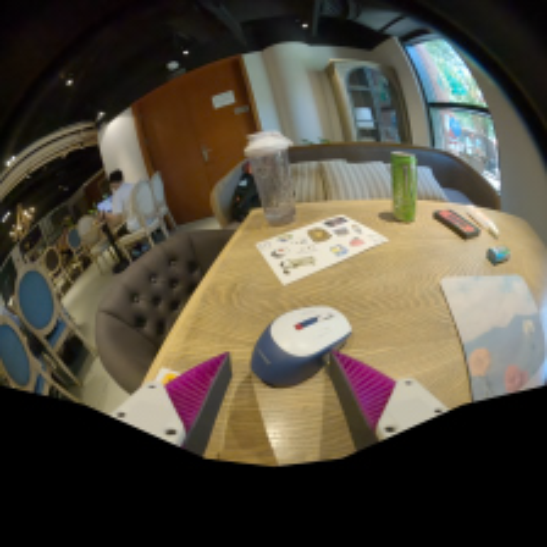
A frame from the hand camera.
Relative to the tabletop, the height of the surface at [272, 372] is 2.1 cm.
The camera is 20.0 cm above the tabletop.
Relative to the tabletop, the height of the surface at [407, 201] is 4.8 cm.
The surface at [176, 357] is 0.0 cm above the tabletop.
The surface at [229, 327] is 0.0 cm above the tabletop.
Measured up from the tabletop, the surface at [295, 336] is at 3.2 cm.
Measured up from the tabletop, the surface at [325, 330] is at 2.7 cm.
